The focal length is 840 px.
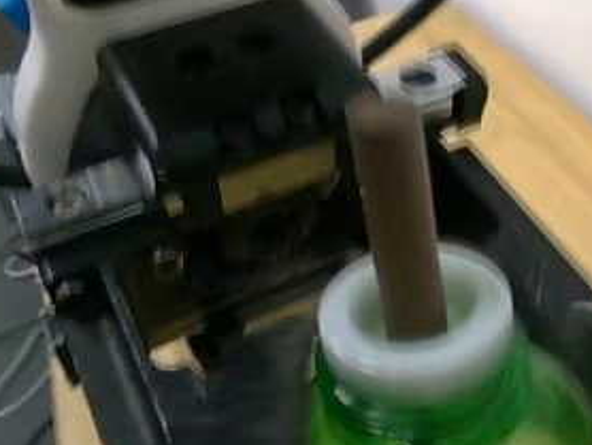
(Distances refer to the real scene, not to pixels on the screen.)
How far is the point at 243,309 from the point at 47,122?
47 millimetres

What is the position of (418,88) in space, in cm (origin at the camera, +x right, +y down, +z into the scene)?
(2.1, -2.3, 14.1)

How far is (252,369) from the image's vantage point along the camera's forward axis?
0.08 m

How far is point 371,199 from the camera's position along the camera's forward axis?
0.262ft

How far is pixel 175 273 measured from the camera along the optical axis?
13.3cm

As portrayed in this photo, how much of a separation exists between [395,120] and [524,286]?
56mm

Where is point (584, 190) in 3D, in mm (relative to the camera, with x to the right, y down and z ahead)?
(148, -16, 412)

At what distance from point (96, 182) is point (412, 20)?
12.3 cm

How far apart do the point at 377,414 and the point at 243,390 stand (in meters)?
0.01

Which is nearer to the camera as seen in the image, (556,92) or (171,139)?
(171,139)

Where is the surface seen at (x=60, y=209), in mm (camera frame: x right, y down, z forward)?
(-33, -2, 122)

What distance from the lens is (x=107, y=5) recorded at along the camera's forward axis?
0.404ft

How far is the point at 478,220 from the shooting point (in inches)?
5.42

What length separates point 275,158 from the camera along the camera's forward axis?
12.1 centimetres

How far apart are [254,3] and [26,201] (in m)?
0.05

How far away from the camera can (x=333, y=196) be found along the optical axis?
13.5cm

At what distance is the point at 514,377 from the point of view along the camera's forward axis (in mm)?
82

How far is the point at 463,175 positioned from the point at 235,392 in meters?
0.07

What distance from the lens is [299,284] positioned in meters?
0.14

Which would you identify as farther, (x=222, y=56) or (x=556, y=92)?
(x=556, y=92)

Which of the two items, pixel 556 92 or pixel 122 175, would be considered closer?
pixel 122 175
